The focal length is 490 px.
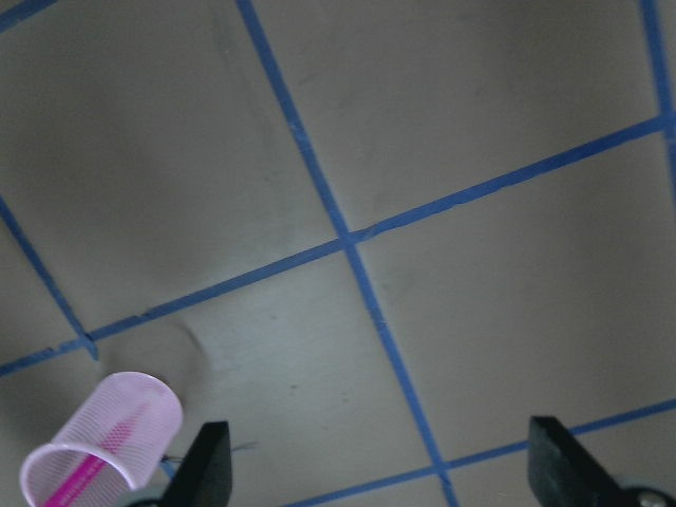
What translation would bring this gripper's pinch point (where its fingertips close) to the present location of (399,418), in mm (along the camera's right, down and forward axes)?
(42, 90, 280)

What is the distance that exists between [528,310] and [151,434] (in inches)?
12.63

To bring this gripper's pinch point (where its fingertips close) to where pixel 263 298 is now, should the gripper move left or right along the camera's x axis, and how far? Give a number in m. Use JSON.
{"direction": "left", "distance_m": 0.075}

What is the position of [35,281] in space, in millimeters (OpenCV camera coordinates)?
(-256, 23, 412)

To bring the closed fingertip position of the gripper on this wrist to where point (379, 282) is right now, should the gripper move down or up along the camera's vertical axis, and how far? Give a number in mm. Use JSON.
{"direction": "up", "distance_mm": 34}

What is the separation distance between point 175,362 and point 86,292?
0.315 ft

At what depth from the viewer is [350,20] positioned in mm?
327

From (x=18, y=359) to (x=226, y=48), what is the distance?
33.5cm

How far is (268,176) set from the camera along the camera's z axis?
1.209 feet

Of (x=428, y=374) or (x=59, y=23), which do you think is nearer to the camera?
(x=59, y=23)

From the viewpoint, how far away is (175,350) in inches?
16.84

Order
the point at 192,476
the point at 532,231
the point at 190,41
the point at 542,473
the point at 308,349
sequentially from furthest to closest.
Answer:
the point at 308,349, the point at 532,231, the point at 190,41, the point at 542,473, the point at 192,476

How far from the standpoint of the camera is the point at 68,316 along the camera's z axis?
1.384 feet

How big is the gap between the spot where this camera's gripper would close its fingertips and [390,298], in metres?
0.24

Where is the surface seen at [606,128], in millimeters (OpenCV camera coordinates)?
(186, -87, 342)

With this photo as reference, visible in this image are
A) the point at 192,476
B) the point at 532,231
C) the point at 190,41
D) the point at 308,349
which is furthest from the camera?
the point at 308,349

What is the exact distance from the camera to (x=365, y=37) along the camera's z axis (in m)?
0.33

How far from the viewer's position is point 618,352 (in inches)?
15.90

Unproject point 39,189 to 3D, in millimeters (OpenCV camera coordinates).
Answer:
(-235, -50, 382)

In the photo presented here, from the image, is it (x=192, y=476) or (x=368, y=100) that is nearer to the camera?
(x=192, y=476)

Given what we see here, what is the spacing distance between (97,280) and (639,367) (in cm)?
45.6

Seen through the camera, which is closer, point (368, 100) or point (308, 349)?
point (368, 100)

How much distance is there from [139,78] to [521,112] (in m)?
0.27

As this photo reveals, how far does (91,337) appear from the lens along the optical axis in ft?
1.40

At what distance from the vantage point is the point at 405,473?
0.46 m

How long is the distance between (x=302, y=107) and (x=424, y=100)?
8.5cm

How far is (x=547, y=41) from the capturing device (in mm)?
324
